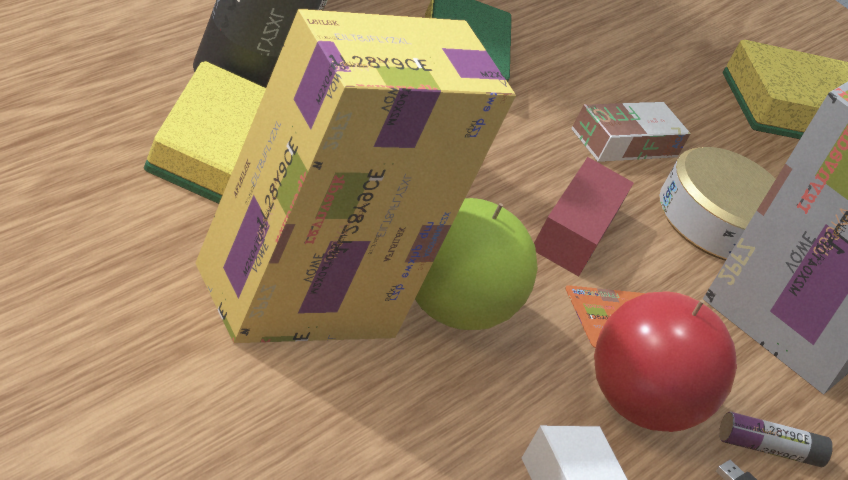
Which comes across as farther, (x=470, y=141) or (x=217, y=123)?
(x=217, y=123)

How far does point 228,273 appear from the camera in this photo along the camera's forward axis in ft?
3.500

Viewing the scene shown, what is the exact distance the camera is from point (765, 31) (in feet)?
5.206

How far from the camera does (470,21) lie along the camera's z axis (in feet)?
4.500

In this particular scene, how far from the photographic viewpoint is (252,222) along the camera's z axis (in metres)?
1.044

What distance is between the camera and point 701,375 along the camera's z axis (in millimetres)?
1095

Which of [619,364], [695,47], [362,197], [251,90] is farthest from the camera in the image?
[695,47]

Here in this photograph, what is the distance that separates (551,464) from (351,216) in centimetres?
16.9

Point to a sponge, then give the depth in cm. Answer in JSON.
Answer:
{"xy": [205, 132], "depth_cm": 115.5}

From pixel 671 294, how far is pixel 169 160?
29.5 centimetres

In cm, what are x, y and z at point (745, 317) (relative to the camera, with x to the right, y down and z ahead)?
(20.1, 4.8, 124.7)

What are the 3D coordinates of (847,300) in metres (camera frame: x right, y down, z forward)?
(0.255, 0.036, 1.201)

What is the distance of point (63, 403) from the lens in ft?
3.222

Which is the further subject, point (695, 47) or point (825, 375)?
point (695, 47)

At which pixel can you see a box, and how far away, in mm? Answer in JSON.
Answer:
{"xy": [630, 131], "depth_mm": 1342}

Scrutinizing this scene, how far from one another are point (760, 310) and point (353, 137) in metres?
0.362

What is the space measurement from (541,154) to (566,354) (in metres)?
0.200

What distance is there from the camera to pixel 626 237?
1284 mm

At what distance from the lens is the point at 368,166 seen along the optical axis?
3.310 ft
